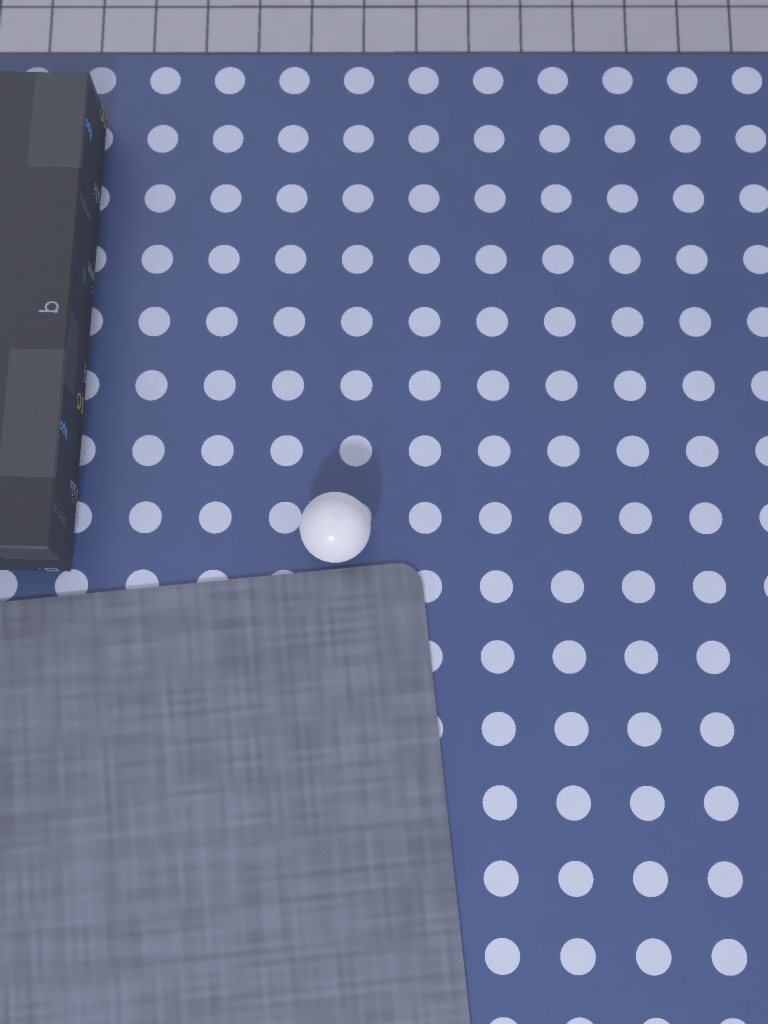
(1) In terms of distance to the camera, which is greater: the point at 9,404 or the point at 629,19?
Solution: point at 629,19
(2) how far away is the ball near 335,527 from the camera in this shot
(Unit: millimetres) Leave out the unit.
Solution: 516
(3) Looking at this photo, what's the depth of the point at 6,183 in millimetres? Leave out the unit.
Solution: 538
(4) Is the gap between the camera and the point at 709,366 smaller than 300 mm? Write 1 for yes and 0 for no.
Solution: 0
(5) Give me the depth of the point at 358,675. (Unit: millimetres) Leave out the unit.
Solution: 526
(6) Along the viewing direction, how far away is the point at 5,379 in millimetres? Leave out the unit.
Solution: 519
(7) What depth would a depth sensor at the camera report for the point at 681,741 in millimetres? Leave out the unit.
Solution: 521
